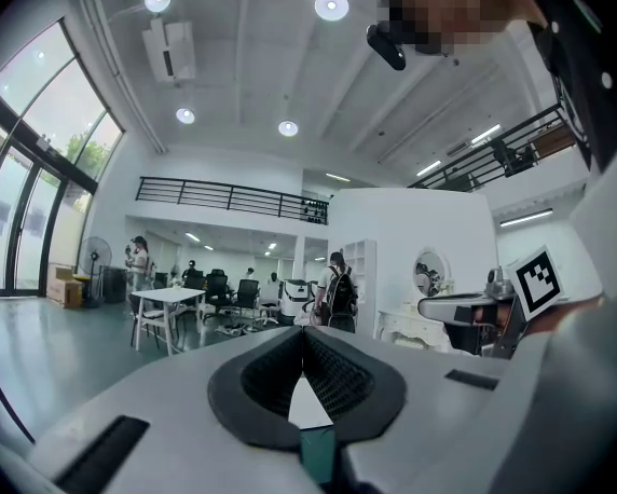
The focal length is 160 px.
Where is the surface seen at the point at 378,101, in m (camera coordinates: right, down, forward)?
(2.255, -4.583, 3.918)

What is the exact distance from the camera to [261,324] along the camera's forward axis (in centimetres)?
330.1

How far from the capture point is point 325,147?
5707 mm

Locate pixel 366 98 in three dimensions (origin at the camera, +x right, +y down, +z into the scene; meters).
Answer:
(1.852, -4.618, 3.882)

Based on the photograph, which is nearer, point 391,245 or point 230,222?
point 391,245

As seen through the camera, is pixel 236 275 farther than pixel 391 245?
Yes

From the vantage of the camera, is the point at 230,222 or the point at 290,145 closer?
the point at 230,222

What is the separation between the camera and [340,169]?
5.822m

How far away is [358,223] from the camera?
11.775 ft

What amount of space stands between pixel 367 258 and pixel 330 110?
4.743 meters

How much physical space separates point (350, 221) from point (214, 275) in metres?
3.509

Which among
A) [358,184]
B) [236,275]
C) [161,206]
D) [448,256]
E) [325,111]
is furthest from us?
[236,275]

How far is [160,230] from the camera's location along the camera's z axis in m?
4.438

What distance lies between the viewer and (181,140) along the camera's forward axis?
4061mm

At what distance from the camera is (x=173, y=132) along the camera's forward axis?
3.825 meters

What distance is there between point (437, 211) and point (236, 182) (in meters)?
5.038

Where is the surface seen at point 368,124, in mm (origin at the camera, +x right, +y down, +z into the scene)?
(2157, -4321, 4788)

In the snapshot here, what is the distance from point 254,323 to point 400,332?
2826mm

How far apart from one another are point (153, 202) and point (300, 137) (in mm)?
5374

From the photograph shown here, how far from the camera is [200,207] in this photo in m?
3.922

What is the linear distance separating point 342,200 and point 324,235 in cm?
124.0

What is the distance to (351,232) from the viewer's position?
3.841 metres

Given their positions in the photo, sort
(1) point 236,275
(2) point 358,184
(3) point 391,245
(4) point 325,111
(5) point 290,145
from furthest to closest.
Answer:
(1) point 236,275 → (2) point 358,184 → (5) point 290,145 → (4) point 325,111 → (3) point 391,245
